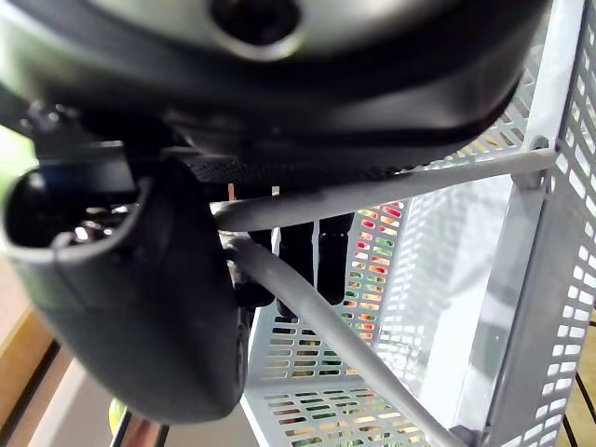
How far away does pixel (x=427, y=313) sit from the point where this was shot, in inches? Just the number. 12.2
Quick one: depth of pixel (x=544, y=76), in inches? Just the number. 5.1
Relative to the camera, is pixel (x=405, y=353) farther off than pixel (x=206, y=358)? yep
